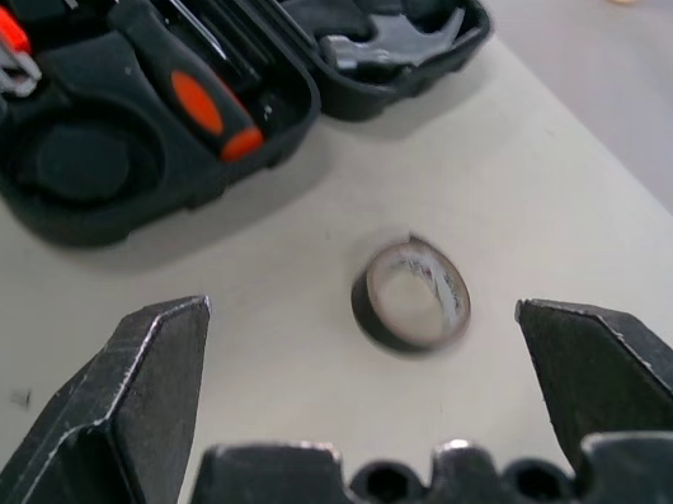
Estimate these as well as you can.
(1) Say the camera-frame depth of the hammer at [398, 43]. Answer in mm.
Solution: 277 mm
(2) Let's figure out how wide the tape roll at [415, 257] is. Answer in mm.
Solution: 51 mm
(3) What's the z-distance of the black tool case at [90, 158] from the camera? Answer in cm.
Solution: 19.4 cm
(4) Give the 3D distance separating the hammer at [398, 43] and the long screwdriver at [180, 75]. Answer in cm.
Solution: 12.6 cm
